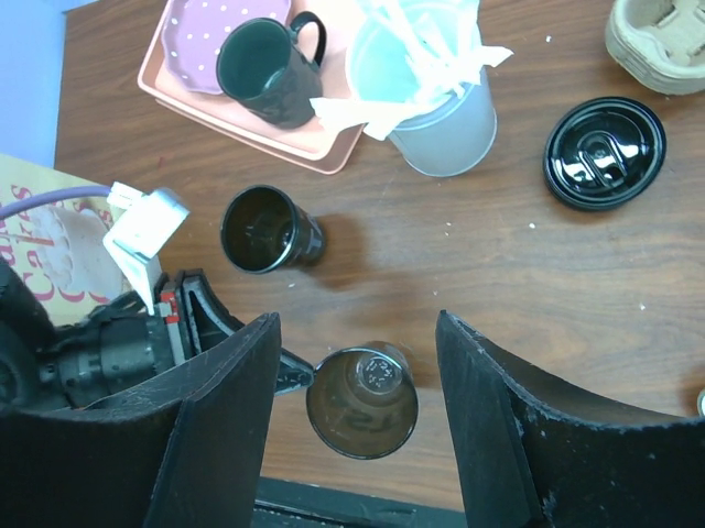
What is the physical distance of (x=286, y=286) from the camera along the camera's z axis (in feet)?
1.72

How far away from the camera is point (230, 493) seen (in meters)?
0.10

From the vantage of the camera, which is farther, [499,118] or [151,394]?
[499,118]

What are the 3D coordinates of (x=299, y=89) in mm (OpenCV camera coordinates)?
(-67, -195, 464)

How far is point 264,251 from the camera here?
19.13 inches

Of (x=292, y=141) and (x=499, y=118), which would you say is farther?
(x=292, y=141)

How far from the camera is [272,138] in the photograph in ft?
1.73

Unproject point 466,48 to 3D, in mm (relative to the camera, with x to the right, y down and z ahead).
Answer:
(75, -159, 308)

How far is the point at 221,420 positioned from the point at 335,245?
420 millimetres

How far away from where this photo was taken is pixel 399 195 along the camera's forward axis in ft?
1.58

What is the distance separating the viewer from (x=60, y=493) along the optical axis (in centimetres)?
4.7

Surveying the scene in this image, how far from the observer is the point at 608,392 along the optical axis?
0.39m

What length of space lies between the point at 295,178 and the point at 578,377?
379 mm

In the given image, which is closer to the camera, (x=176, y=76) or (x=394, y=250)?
(x=394, y=250)

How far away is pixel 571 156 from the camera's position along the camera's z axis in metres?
0.37

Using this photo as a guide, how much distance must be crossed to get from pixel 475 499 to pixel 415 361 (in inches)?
14.20

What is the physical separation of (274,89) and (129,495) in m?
0.44

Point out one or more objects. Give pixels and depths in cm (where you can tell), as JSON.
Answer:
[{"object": "round black lid", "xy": [604, 152], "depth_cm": 36.4}, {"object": "cardboard cup carrier", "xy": [661, 33]}, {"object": "plain black cup", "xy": [268, 228], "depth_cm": 49.2}, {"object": "dark mug", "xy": [270, 72]}]
